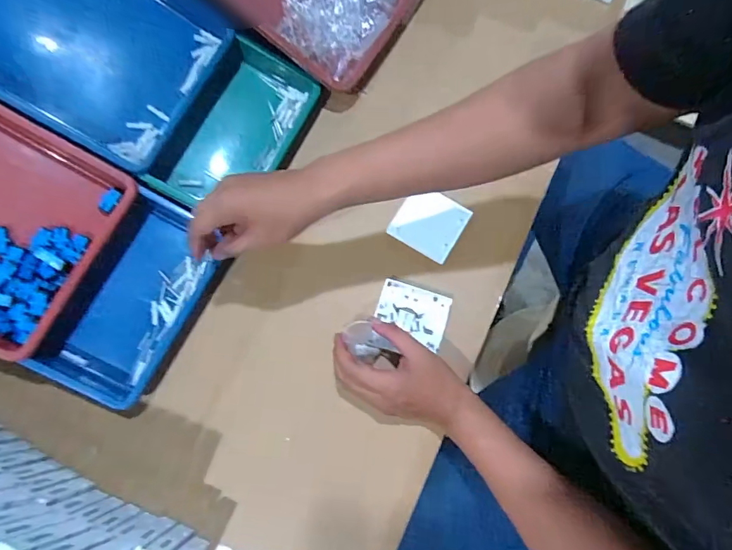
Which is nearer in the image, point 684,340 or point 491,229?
point 684,340

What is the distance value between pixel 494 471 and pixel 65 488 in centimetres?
45.3

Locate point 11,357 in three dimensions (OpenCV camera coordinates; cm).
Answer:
(-38.1, 8.8, 47.1)

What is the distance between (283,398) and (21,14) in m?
0.558

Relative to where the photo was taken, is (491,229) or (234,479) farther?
(491,229)

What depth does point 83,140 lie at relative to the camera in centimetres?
51.4

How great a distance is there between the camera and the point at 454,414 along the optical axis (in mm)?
462

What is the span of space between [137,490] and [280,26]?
613 millimetres

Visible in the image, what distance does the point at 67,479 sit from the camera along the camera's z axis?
1.619ft

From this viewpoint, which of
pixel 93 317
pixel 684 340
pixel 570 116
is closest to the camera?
pixel 684 340

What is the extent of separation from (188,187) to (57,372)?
265mm

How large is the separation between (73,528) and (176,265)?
0.289 metres

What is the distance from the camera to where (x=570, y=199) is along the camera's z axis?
0.614m

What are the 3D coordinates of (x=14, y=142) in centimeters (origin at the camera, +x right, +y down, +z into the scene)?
(-39.9, -15.0, 49.6)

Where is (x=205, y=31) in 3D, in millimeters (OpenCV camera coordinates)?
(-216, -327, 589)

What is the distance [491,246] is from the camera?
61.5 centimetres

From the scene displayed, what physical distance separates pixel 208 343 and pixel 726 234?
1.745 ft

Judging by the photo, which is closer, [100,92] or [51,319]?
[51,319]

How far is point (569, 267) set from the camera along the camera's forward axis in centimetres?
63.3

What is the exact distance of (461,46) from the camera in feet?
2.112

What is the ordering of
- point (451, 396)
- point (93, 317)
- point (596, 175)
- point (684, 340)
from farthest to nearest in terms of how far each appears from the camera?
1. point (596, 175)
2. point (93, 317)
3. point (451, 396)
4. point (684, 340)

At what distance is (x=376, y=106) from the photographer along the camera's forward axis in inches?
24.96

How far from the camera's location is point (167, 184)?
540 millimetres
